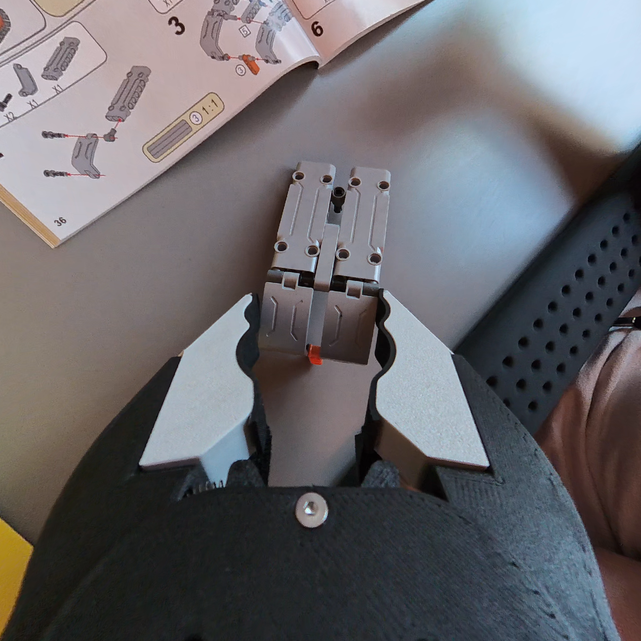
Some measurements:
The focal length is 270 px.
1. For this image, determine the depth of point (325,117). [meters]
0.171
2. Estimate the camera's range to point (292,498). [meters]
0.052
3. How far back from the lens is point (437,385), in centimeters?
8.0
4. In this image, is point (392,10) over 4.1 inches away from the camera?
yes
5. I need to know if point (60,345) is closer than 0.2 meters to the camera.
yes
